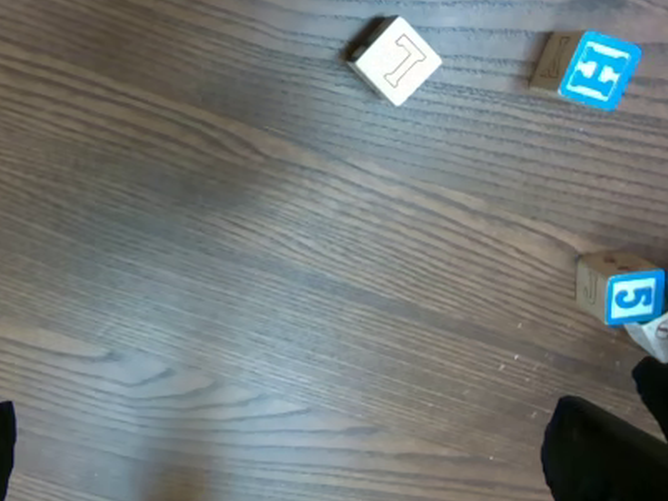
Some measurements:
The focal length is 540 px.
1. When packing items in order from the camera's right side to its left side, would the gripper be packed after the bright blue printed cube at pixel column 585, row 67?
yes
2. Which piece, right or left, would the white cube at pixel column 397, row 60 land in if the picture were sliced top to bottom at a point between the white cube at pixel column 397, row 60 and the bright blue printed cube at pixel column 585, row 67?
left
